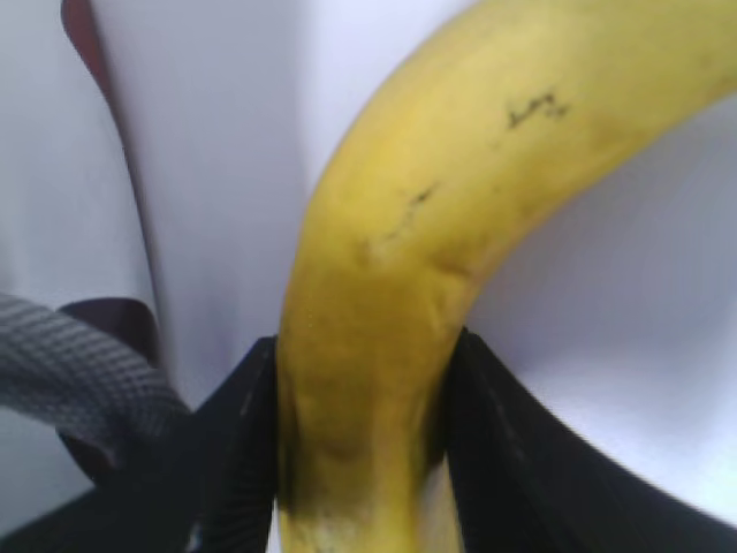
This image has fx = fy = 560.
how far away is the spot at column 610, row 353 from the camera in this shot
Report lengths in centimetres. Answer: ~12.3 centimetres
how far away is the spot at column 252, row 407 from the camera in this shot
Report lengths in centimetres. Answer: ~8.8 centimetres
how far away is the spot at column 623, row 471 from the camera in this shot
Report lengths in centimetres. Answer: ~7.2 centimetres
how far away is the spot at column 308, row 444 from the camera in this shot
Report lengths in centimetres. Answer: ~10.0 centimetres
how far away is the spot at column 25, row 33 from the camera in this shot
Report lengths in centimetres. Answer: ~15.0 centimetres
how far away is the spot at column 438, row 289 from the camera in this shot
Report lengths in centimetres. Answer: ~9.0 centimetres
